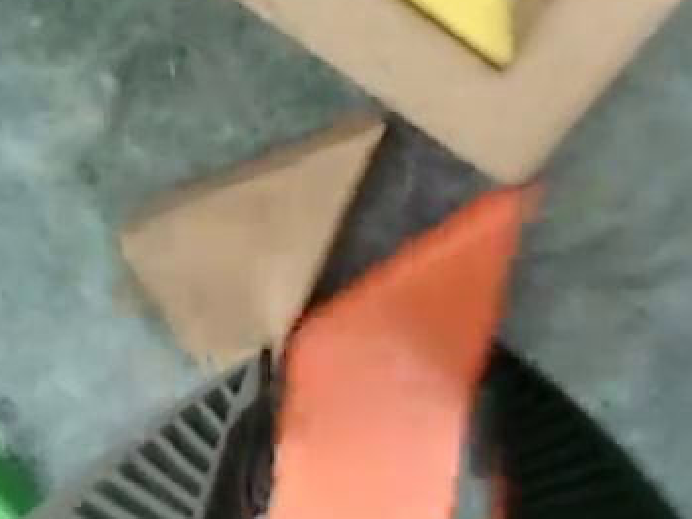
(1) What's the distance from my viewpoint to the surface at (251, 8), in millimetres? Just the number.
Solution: 90
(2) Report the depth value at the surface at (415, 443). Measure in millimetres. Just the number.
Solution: 115
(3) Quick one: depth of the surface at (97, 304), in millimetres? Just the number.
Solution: 108
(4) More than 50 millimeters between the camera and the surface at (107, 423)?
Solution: yes
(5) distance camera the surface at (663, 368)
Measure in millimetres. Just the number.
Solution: 117
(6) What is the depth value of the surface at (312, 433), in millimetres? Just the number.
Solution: 114
